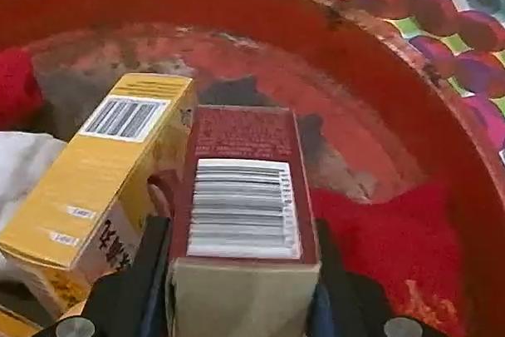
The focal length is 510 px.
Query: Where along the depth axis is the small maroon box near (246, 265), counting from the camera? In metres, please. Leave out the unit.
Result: 0.090
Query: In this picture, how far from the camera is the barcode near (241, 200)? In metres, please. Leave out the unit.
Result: 0.105
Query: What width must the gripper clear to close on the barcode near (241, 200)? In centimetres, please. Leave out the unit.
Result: 2.1
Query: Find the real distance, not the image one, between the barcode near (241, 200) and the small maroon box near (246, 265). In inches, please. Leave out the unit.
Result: 0.7
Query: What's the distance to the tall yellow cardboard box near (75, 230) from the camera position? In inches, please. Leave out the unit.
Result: 5.1
